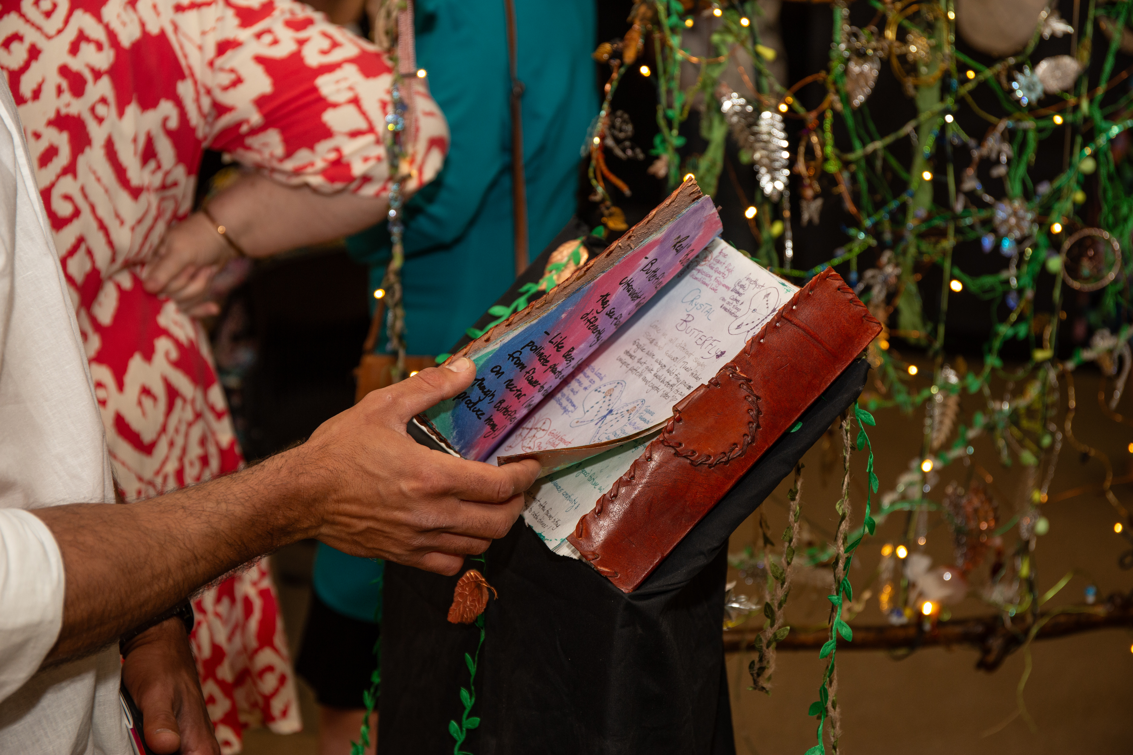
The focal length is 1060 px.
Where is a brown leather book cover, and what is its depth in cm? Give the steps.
Pixel: (724, 429)
Edge pixels: (595, 567), (853, 296)
Size in pixels = √((853 − 595)² + (567 − 296)²) = 374 px
True size ≈ 20.7 cm
Depth = focal length × true size ÷ size in pixels = 1060 × 20.7 ÷ 374 = 58.7 cm
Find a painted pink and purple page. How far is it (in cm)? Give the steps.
Pixel: (570, 325)
Edge pixels: (439, 438), (710, 198)
Size in pixels = √((710 − 439)² + (438 − 198)²) = 362 px
True size ≈ 21.2 cm
Depth = focal length × true size ÷ size in pixels = 1060 × 21.2 ÷ 362 = 62.1 cm
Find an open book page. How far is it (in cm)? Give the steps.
Pixel: (643, 379)
Edge pixels: (525, 517), (751, 262)
Size in pixels = √((751 − 525)² + (517 − 262)²) = 341 px
True size ≈ 20.6 cm
Depth = focal length × true size ÷ size in pixels = 1060 × 20.6 ÷ 341 = 64.0 cm
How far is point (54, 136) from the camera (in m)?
0.756
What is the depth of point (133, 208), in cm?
81.5
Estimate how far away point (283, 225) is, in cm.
92.6
